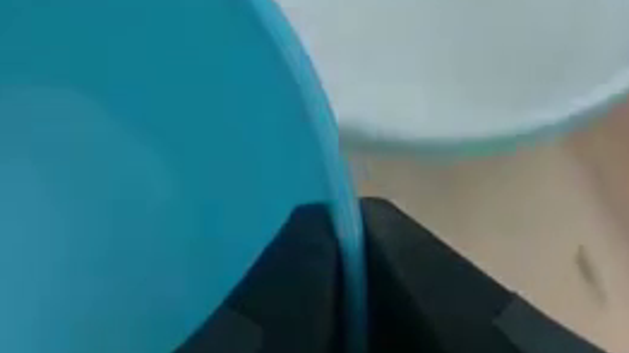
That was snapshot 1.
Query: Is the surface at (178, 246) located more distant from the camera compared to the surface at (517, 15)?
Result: No.
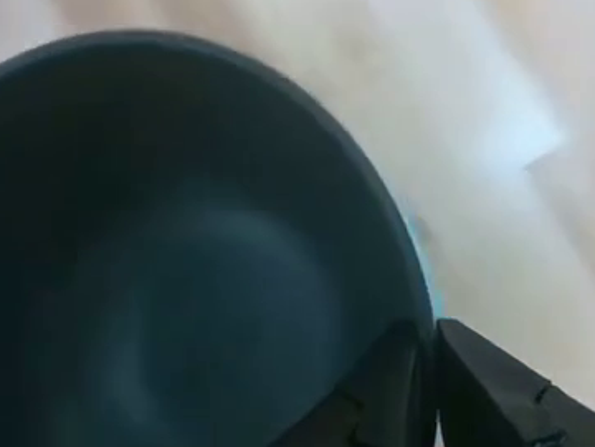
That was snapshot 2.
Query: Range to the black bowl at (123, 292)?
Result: Maybe 166 mm.
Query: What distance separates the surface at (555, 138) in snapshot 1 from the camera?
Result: About 243 mm from the camera.
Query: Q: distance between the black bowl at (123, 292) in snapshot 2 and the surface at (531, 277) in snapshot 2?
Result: ~155 mm
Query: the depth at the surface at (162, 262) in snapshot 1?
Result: Maybe 143 mm.
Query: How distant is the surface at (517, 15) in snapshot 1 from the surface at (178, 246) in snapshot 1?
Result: Just about 155 mm.
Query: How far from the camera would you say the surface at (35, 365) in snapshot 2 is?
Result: 163 mm.
